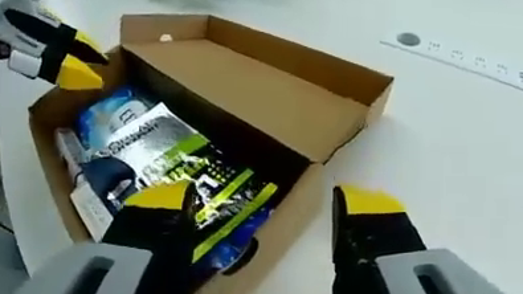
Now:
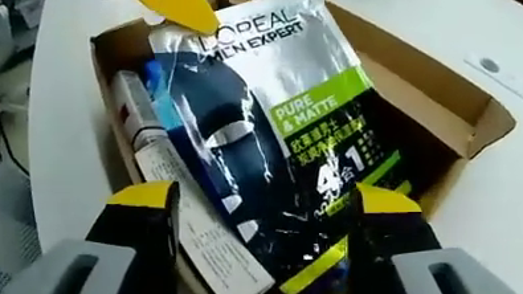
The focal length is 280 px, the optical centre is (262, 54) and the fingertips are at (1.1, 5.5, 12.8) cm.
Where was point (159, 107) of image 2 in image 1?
[93, 153]
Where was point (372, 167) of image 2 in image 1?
[225, 183]
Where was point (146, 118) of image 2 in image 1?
[81, 164]
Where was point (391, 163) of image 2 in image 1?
[243, 178]
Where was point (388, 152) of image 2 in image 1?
[240, 170]
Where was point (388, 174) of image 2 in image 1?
[240, 188]
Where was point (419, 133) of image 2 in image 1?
[274, 143]
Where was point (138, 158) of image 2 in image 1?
[73, 197]
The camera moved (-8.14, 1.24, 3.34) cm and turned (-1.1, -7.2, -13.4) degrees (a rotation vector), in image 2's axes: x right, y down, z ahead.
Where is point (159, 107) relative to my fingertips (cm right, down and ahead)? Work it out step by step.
In image 1: (93, 153)
Lens distortion: too large to triangulate
Depth by eye ≈ 26.1 cm
Right of the camera ≈ -10.2 cm
Down from the camera ≈ 5.3 cm
From the fingertips = (right, down, depth) − fingertips = (-10.2, 5.3, 26.1) − (1.1, 5.5, 12.8) = (-11.3, -0.2, 13.3) cm
Is that point where the fingertips would close? no
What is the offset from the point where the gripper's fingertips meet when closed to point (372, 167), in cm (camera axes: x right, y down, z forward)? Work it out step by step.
In image 1: (225, 183)
Lens distortion: too large to triangulate
Depth by eye ≈ 14.8 cm
Right of the camera ≈ 6.6 cm
Down from the camera ≈ 6.7 cm
From the fingertips = (right, down, depth) − fingertips = (6.6, 6.7, 14.8) − (1.1, 5.5, 12.8) = (5.5, 1.2, 2.0) cm
Is that point where the fingertips would close? no
